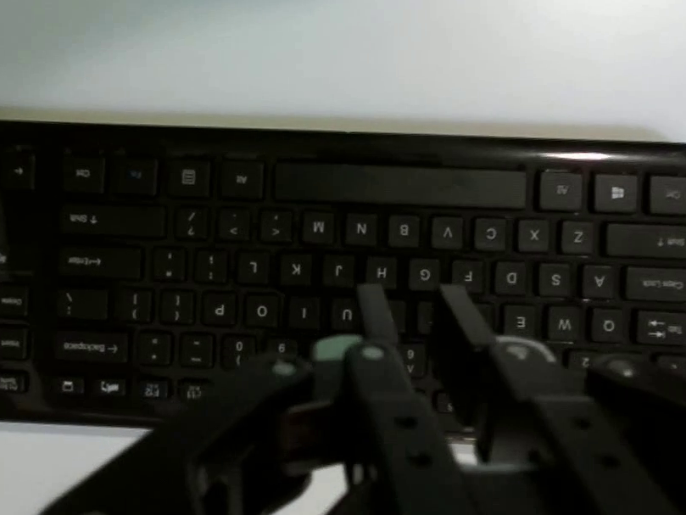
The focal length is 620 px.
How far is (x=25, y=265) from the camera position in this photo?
0.270m

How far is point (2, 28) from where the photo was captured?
0.282 meters

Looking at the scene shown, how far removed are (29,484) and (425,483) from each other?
0.273 metres

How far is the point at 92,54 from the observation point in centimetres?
28.4

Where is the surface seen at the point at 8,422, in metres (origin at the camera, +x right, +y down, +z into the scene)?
(-0.153, 0.076, 0.272)

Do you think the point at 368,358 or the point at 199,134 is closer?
the point at 368,358

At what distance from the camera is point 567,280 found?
28.0cm

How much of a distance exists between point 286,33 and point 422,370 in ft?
0.543

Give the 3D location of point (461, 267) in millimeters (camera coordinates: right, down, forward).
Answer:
(51, 5, 278)

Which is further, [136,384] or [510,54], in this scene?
[510,54]

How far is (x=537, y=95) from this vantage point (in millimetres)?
295

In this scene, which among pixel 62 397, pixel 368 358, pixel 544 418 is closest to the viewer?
pixel 544 418

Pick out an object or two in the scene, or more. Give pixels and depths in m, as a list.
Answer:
- smooth white counter (255, 48): 0.288 m

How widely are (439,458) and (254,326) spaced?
7.48 inches

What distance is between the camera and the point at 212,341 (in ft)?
0.893

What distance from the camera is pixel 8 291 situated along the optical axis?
0.878 ft

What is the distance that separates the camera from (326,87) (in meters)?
0.290

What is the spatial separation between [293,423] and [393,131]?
0.200 metres
